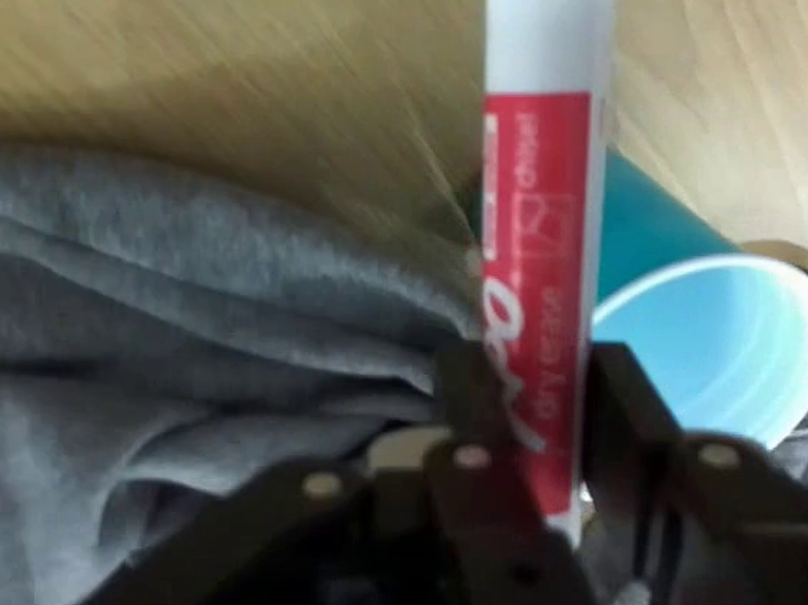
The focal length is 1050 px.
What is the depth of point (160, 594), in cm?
10.1
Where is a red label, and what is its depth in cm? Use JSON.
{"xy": [538, 125], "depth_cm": 14.4}
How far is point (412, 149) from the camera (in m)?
0.376
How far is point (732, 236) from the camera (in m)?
0.432
